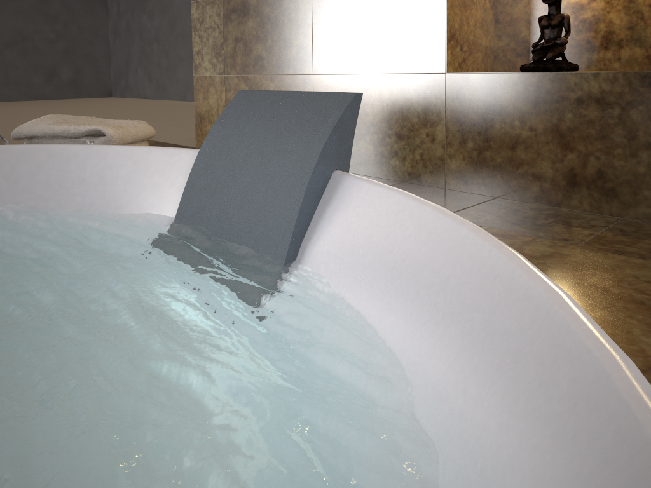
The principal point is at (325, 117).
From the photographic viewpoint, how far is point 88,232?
0.99 metres

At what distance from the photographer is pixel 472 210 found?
1.44 meters

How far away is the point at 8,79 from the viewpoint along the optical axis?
783 centimetres

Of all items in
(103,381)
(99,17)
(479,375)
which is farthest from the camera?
(99,17)

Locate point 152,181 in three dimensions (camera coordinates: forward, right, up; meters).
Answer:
(1.13, -0.36, -0.13)

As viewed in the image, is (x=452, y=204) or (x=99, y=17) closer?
(x=452, y=204)

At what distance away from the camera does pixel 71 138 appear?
4.92 feet

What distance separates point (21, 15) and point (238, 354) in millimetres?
8696

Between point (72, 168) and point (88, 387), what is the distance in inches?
31.7

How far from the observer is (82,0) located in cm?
850

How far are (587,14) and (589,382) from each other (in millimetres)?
1548

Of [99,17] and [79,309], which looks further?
[99,17]

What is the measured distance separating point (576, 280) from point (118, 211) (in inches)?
34.2

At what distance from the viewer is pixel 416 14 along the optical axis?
5.67ft

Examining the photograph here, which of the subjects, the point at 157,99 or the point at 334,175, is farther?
the point at 157,99

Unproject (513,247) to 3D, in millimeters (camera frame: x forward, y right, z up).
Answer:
(751, 257, -177)

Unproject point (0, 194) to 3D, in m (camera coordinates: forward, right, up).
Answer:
(1.19, -0.70, -0.17)

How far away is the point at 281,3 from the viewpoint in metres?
2.18

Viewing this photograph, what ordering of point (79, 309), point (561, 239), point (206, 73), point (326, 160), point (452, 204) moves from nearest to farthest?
point (79, 309)
point (326, 160)
point (561, 239)
point (452, 204)
point (206, 73)

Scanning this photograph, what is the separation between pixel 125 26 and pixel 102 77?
984 mm

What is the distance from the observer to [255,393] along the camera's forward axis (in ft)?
1.55

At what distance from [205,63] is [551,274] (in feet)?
7.16

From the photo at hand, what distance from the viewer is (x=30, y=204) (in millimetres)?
1178
